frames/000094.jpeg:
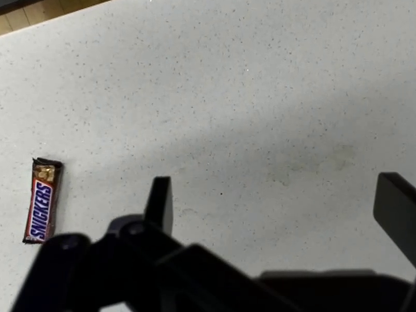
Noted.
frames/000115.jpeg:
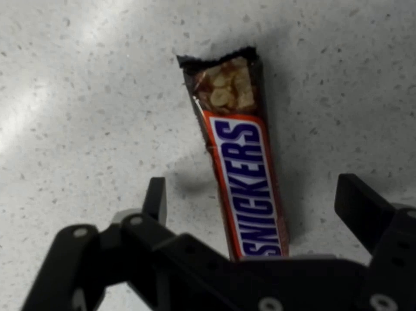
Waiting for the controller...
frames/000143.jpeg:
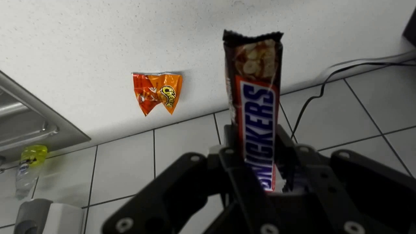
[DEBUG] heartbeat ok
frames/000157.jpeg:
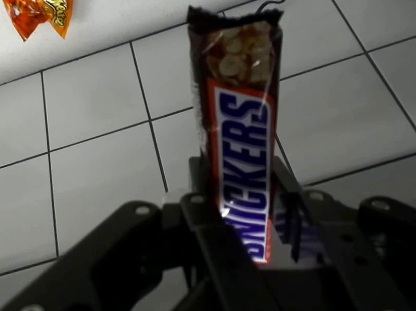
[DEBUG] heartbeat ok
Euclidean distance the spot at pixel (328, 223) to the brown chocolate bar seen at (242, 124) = 45 millimetres
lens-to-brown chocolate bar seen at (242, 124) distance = 137 millimetres
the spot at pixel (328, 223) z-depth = 111 millimetres
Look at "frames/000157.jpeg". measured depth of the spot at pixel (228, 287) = 81 millimetres
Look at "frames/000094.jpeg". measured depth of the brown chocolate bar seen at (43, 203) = 472 millimetres
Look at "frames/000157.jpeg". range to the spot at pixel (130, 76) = 741 millimetres
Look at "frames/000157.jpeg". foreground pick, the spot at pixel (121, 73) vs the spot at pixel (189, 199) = the spot at pixel (189, 199)
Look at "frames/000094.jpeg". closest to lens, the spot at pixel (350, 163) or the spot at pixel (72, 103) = the spot at pixel (72, 103)
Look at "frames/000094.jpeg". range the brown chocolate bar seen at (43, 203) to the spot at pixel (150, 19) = 264 millimetres
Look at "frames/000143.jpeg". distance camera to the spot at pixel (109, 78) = 578 millimetres
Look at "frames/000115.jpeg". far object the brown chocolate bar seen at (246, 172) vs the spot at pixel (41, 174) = the spot at pixel (41, 174)
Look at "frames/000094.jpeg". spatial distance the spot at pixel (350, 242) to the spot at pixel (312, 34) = 324 millimetres
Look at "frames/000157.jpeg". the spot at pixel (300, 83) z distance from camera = 690 millimetres
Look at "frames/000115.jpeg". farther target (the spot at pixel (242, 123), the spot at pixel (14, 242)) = the spot at pixel (14, 242)
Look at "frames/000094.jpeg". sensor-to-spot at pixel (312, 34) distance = 505 millimetres
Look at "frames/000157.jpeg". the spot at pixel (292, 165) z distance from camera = 629 millimetres
